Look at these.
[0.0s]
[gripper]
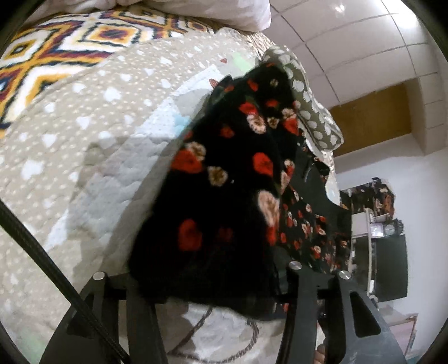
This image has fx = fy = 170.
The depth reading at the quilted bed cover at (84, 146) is 9.5 cm.
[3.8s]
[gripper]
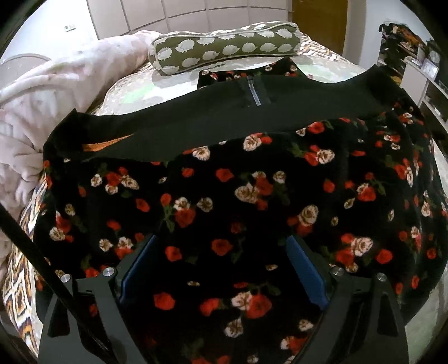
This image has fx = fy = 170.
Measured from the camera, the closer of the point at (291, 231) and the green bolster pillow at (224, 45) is the point at (291, 231).
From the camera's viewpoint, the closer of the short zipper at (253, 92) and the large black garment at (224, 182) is the large black garment.
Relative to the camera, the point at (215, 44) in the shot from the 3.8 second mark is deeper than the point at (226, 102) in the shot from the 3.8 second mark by 11.4 cm.
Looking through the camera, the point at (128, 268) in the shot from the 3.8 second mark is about 6.8 cm away.
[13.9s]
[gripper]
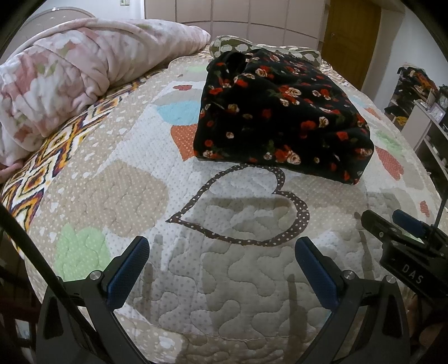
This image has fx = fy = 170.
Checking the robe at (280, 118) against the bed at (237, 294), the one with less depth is the bed.
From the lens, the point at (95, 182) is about 16.7 cm away.
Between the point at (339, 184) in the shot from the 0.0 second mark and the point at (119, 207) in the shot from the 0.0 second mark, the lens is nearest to the point at (119, 207) in the shot from the 0.0 second mark.
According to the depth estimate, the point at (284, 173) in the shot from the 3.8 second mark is 11.3 cm from the camera.
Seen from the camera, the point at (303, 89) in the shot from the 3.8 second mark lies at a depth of 17.0 cm.
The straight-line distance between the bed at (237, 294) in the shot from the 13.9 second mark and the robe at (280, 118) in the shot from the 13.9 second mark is 15.5 cm.
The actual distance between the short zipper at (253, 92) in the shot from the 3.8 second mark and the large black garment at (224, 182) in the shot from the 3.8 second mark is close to 13.8 cm.
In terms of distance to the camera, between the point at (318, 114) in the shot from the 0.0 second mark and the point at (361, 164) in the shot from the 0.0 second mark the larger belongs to the point at (361, 164) in the shot from the 0.0 second mark.
